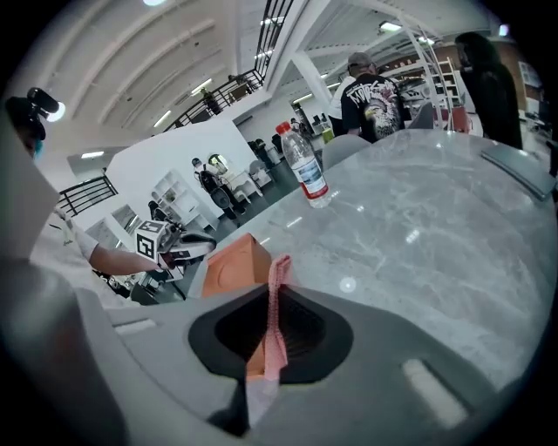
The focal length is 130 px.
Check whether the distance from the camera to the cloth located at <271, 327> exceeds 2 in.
yes
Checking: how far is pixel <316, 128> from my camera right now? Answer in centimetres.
The range from the camera to pixel <316, 128> is 407 cm.
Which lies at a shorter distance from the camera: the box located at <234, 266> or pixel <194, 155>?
Between the box located at <234, 266> and pixel <194, 155>, the one more in the foreground is the box located at <234, 266>.
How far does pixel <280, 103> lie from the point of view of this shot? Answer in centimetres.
Seen from the camera, pixel <280, 103> lies at a depth of 382 cm.
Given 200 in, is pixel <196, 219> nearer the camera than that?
yes
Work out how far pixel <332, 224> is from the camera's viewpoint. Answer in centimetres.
The estimated depth of pixel <332, 224> from the camera is 28 cm.
